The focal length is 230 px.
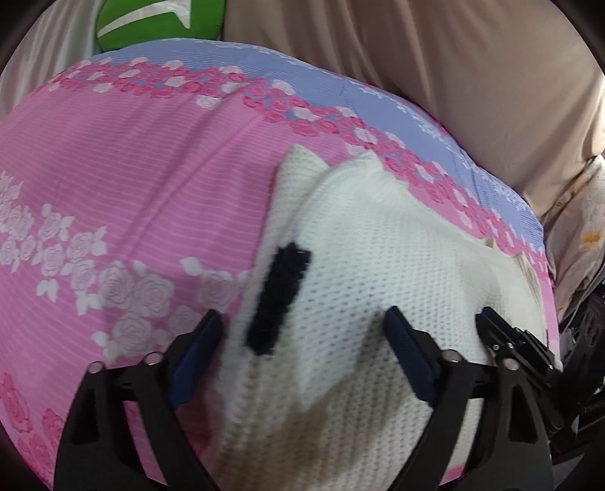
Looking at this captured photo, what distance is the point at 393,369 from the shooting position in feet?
0.32

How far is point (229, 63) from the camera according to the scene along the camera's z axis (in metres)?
0.27

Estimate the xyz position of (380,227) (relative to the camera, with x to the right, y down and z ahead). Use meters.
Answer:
(0.052, -0.012, 0.147)

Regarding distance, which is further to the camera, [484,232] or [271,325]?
[484,232]

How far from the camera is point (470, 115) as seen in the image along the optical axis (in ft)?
1.32

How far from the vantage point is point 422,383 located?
0.213 feet

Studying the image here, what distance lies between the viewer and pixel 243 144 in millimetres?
189

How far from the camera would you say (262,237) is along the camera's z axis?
0.477 ft

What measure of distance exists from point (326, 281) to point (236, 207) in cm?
8.4

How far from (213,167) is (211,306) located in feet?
0.34

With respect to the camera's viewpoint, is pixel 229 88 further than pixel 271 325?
Yes

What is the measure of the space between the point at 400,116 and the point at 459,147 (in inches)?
10.46

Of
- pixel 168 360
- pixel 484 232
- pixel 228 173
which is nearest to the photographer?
pixel 168 360

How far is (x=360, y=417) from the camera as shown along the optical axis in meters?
0.08

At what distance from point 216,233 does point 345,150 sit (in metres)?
0.18

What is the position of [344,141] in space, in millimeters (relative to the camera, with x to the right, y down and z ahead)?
(51, -125, 256)

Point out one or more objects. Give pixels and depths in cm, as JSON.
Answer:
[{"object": "bed cover", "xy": [114, 170], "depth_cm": 13.0}]

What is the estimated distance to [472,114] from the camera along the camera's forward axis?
0.40 meters
